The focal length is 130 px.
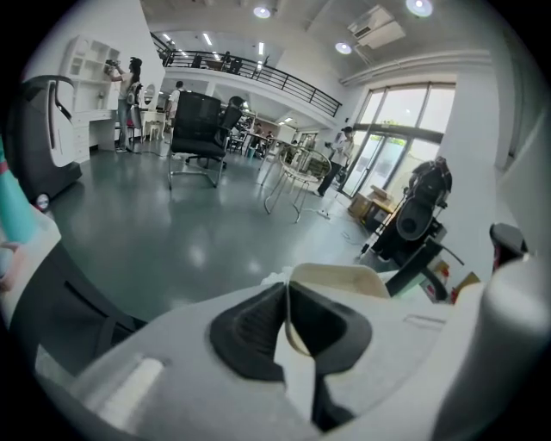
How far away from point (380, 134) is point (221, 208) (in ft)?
14.643

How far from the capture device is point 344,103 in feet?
12.645

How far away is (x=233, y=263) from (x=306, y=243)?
0.665 metres

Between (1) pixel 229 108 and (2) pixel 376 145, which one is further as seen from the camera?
(2) pixel 376 145

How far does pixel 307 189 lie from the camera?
109.48 inches

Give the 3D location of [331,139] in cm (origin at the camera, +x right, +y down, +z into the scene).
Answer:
(199.4, -310.4, 451.9)

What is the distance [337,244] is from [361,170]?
10.967ft

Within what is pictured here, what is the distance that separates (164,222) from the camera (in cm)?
71.2

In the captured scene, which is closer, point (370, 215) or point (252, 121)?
point (370, 215)

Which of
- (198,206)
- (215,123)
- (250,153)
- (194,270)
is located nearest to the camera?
(194,270)

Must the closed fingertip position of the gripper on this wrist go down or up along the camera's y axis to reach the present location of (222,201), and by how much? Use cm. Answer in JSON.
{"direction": "up", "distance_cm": 21.7}

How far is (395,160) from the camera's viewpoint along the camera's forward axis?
2.462 m

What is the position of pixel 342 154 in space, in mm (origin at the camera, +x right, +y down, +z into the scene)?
(1168, -1208, 2194)

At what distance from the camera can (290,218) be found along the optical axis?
4.598 ft

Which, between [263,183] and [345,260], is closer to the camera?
[345,260]

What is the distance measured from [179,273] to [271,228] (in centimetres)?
75.8

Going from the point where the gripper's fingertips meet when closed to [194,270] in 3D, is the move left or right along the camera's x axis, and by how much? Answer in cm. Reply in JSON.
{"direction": "left", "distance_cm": 45.6}

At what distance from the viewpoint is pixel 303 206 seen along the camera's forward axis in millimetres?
1836

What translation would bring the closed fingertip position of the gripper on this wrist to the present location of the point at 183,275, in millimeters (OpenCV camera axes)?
(-490, 232, 418)

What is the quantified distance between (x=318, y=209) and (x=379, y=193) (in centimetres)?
166.7

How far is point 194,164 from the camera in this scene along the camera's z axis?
1.698m

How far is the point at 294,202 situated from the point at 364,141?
3.620 meters

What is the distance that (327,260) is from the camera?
40.55 inches

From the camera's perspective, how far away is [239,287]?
60.4 centimetres

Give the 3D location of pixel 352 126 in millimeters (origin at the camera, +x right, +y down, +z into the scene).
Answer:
(2582, -3313, 3749)

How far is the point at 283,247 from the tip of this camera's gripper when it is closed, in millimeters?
885

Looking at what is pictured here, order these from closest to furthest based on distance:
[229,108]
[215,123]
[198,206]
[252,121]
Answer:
[198,206], [215,123], [229,108], [252,121]
